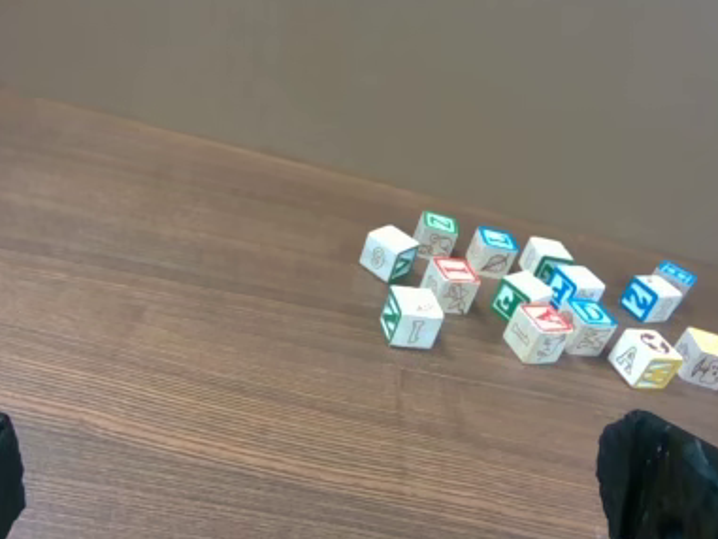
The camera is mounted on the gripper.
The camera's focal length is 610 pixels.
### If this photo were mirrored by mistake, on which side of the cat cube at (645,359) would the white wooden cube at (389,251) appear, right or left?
right

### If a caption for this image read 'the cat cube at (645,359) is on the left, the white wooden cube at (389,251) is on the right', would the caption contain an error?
yes

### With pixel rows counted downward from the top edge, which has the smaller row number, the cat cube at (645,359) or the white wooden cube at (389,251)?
the white wooden cube

